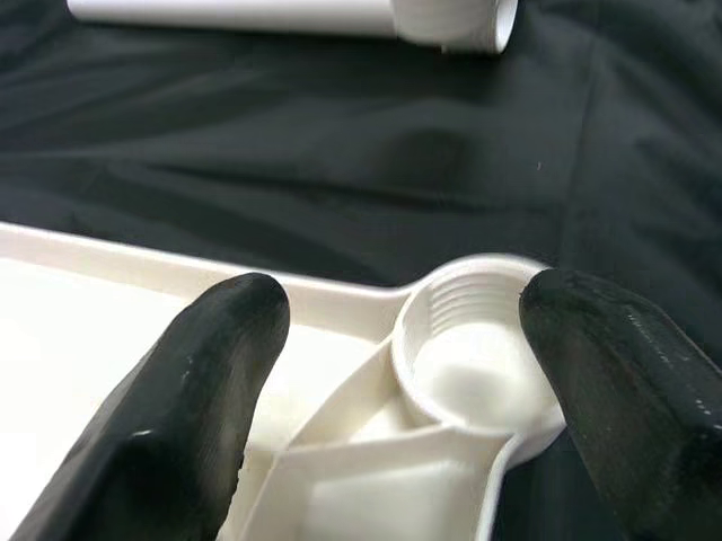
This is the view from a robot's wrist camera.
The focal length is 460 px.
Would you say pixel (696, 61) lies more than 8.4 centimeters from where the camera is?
yes
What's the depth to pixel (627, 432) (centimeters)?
6.5 centimeters
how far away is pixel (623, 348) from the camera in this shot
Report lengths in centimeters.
6.7 centimeters
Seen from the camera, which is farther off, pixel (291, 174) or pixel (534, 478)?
pixel (291, 174)
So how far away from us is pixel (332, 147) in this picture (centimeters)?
21.5 centimeters
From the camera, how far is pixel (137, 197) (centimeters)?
21.9 centimeters
